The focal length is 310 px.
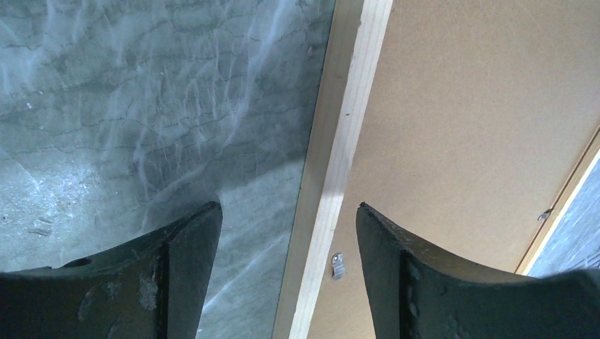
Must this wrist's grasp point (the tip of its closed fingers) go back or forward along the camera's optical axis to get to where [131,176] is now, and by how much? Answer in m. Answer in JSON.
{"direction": "back", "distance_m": 0.022}

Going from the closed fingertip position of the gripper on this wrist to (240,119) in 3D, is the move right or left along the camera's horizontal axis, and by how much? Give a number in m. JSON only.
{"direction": "left", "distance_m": 0.020}

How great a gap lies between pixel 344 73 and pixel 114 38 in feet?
0.291

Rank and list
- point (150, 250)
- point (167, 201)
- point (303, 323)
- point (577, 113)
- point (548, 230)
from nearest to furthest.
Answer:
point (150, 250)
point (167, 201)
point (303, 323)
point (577, 113)
point (548, 230)

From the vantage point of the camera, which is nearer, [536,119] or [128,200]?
[128,200]

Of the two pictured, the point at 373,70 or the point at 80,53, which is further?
the point at 373,70

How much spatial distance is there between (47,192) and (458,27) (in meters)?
0.208

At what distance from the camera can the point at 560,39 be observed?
209 millimetres

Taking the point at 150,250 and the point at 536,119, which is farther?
the point at 536,119

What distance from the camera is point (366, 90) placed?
0.141 meters

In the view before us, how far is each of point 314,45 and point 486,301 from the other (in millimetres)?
122

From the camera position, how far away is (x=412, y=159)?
19.7cm

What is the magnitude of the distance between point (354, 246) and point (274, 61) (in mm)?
135

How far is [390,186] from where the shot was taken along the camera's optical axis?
0.199 meters

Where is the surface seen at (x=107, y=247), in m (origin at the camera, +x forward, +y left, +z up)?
(0.135, 0.086, -0.034)

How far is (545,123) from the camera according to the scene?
0.253 m

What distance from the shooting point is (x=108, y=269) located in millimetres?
68

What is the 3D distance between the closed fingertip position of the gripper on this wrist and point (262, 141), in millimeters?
34

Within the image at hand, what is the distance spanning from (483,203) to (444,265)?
230 millimetres

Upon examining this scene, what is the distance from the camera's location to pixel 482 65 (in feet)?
0.611

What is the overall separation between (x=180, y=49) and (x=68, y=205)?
0.252 ft

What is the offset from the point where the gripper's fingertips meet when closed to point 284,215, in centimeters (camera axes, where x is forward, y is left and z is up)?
(2.6, 0.3, -0.8)

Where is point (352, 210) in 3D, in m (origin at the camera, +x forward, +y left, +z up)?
(0.193, -0.033, -0.024)

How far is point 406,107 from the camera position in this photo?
0.574 ft

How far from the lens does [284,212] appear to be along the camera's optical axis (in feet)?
0.572

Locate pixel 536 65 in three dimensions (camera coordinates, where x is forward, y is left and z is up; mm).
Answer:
(210, -165, 74)

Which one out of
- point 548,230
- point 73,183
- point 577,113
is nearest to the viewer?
point 73,183
